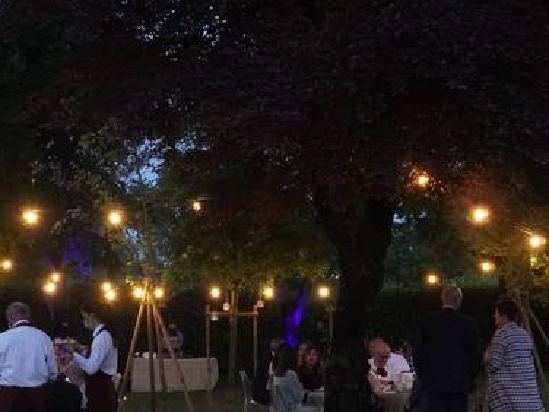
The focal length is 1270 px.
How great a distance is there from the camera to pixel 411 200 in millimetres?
21914

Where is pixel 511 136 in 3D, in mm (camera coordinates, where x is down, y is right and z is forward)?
(-561, 1931, 10496)

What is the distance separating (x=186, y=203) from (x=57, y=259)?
625 inches

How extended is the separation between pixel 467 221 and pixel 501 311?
32.3 feet

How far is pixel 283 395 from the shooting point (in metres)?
14.4

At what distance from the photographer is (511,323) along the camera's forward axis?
12754mm

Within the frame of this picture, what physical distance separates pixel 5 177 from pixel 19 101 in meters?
2.32

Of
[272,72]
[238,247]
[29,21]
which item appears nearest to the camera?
[272,72]

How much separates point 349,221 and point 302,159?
330 centimetres

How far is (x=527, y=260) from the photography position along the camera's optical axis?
23.5 meters

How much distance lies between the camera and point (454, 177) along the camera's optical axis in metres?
11.4

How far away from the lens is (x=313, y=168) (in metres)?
11.2

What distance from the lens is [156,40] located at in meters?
12.4

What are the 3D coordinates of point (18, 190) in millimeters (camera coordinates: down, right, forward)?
(-393, -6569, 32491)

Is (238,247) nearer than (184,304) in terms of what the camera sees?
Yes

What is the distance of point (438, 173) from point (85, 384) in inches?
144

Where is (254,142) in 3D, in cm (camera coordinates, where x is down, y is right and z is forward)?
(-52, -17, 1059)

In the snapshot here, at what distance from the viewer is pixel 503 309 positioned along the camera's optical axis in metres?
12.7

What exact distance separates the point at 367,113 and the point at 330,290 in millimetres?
18327

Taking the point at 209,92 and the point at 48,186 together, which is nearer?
the point at 209,92

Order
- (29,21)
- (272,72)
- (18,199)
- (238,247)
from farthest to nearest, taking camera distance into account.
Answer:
(18,199)
(238,247)
(29,21)
(272,72)

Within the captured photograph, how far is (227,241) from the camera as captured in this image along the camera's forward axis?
20.9m

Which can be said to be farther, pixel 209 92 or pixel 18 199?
pixel 18 199
